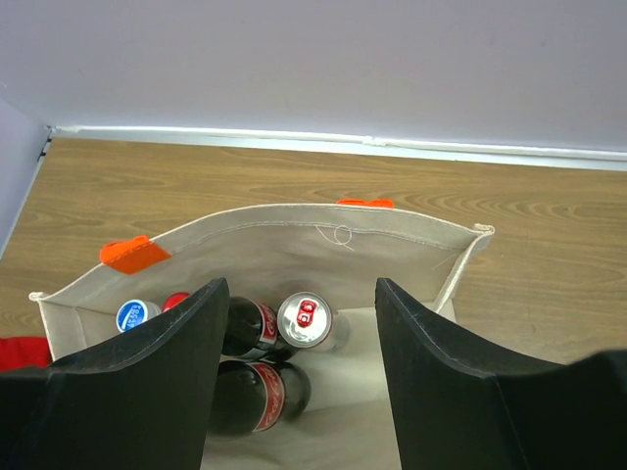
measured fingertip distance to the can at x=306, y=318: 9 inches
Euclidean distance to the blue cap at x=134, y=315 from fingertips: 9 inches
